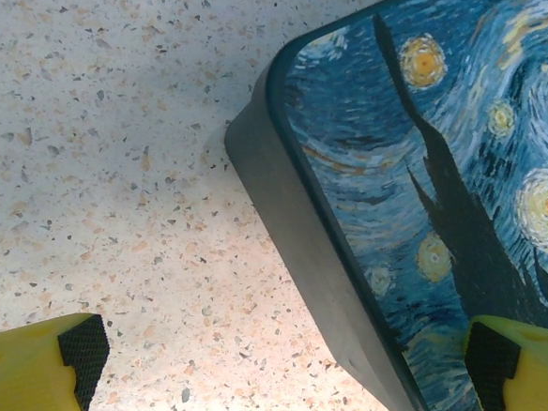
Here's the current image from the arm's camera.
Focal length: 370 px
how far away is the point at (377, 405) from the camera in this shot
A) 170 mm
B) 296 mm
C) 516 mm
A
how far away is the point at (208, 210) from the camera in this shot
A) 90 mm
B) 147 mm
B
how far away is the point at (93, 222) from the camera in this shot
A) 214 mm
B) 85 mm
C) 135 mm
C
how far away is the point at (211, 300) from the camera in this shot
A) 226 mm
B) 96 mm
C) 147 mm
C
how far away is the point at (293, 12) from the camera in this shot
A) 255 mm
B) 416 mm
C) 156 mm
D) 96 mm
C
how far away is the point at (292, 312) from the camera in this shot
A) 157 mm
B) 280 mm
A
